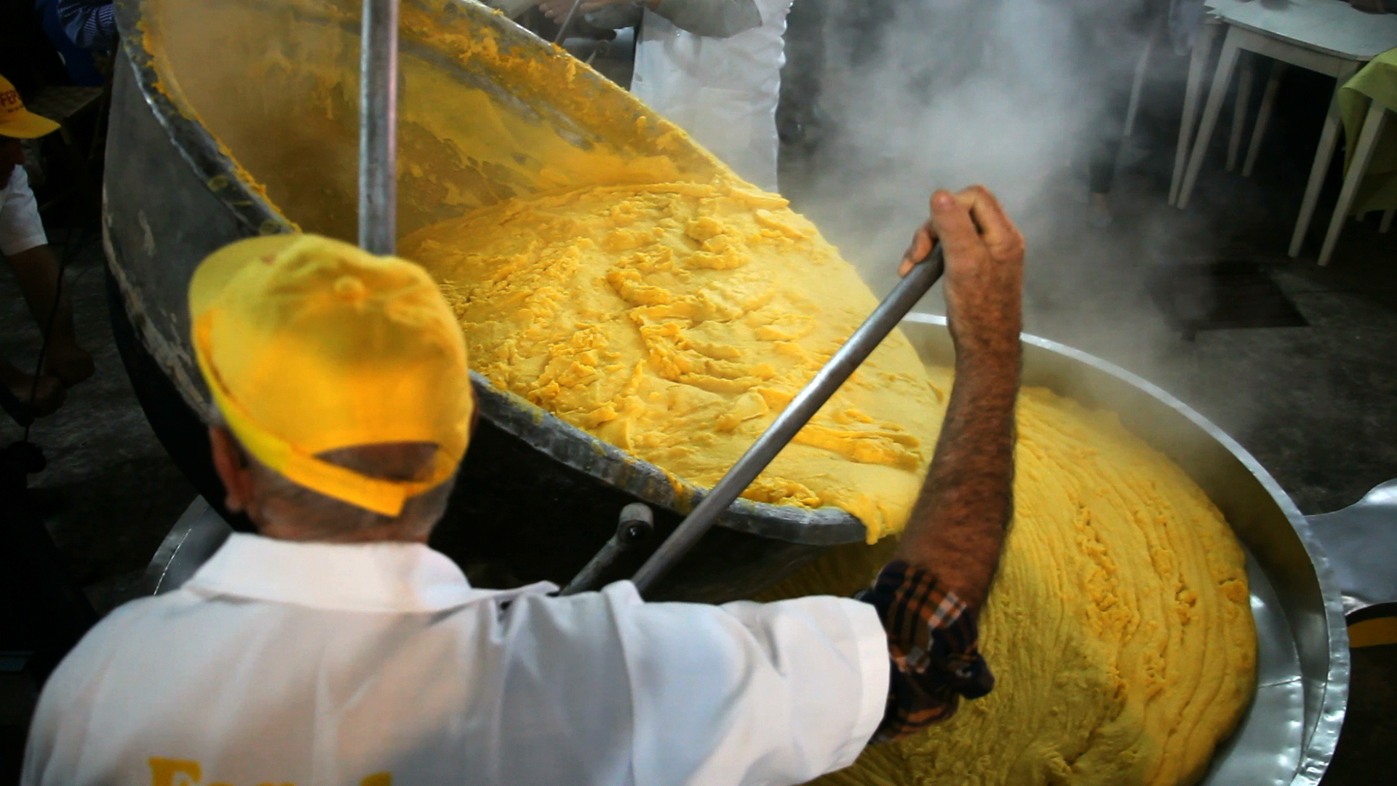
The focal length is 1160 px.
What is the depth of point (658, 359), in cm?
151.5
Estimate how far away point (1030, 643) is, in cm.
151.4
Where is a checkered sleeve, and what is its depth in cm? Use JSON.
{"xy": [925, 649], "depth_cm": 94.3}
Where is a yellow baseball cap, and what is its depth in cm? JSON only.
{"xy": [332, 361], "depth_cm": 75.3}
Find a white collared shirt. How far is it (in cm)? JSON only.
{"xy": [454, 681], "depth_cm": 82.0}
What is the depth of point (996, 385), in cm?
104.6
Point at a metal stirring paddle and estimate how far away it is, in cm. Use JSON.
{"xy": [777, 431], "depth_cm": 107.0}
